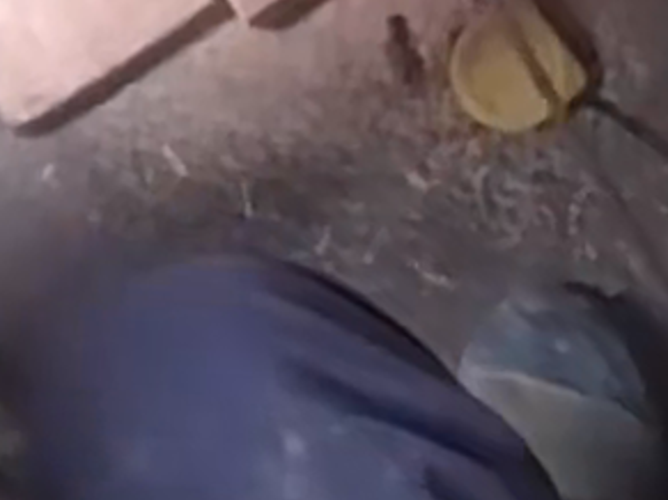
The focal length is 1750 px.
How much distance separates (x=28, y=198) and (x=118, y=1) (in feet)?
0.365

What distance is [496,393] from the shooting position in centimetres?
81.8

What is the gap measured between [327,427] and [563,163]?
470mm

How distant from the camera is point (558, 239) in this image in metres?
0.858

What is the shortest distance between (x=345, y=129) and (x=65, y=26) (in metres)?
0.146

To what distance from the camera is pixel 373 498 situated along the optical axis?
408 mm

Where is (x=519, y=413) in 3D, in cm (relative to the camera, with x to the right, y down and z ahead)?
(8.6, 7.6, 81.6)

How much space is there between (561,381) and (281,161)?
0.175 m

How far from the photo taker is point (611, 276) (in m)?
0.857

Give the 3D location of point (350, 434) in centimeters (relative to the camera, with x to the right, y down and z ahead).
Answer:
(0.4, 4.3, 41.0)

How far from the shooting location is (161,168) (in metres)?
0.870

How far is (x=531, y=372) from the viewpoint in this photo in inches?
32.17

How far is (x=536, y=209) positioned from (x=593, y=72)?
72mm

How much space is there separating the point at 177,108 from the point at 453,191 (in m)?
0.142

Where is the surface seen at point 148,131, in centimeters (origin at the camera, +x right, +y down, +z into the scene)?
(-9.3, -5.9, 87.0)

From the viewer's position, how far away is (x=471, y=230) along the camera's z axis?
0.860 metres

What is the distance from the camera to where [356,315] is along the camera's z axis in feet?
1.471

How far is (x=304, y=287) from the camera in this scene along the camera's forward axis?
1.441 ft
